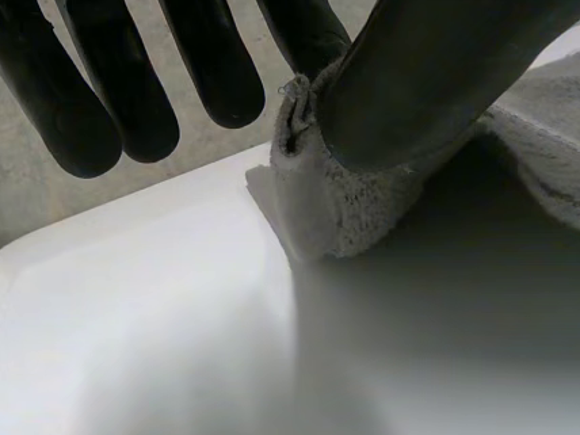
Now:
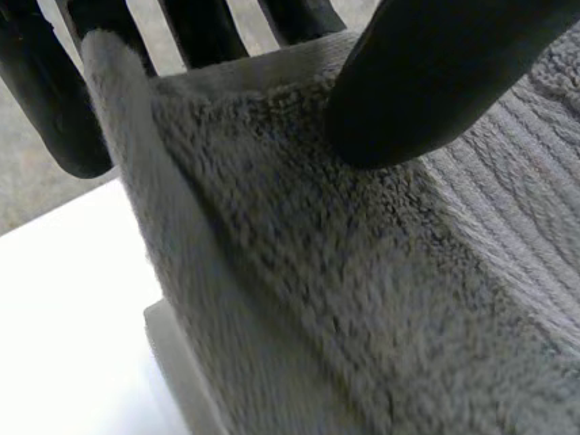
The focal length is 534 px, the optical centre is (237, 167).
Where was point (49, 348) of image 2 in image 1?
[194, 271]
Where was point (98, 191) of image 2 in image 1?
[248, 152]
